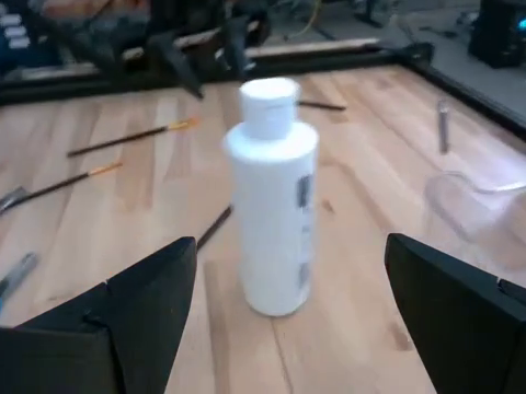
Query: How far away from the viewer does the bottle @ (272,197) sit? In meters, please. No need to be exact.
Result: The bottle @ (272,197) sits about 0.19 meters away.
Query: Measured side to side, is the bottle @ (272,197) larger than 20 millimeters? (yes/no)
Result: yes
